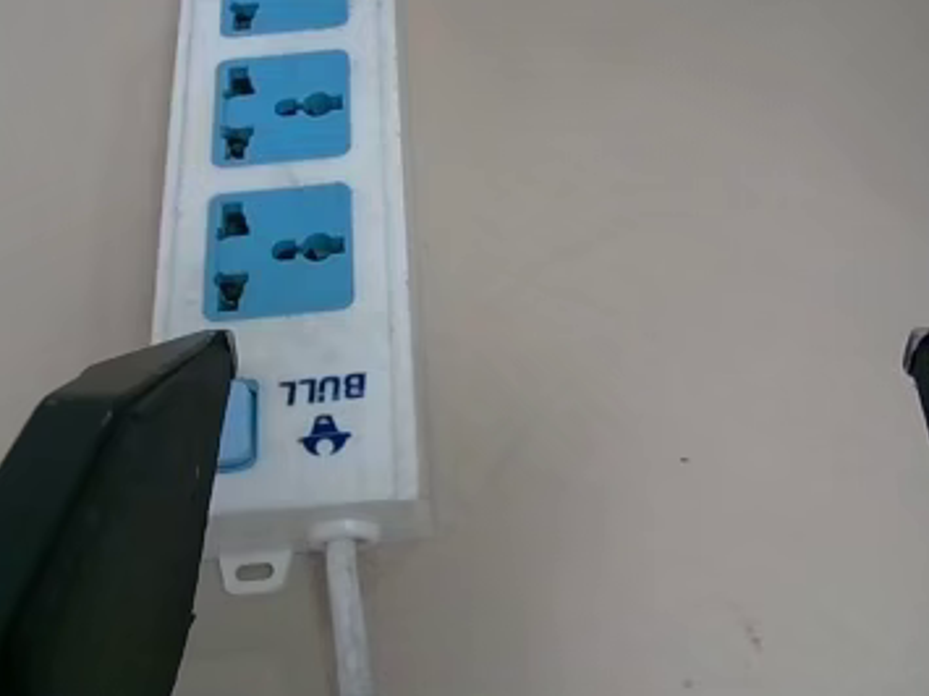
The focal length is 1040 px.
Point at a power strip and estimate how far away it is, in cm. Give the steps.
Location: (281, 249)
Edge pixels: (160, 257), (406, 241)
Apparent size = √((406 - 160)² + (257 - 241)²) = 247 px
Physical size ≈ 5.4 cm
Distance from the camera = focal length · physical size / apparent size = 1040 · 5.4 / 247 = 22.7 cm
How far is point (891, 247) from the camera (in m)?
0.264
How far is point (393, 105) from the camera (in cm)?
24.7
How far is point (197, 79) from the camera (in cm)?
25.3
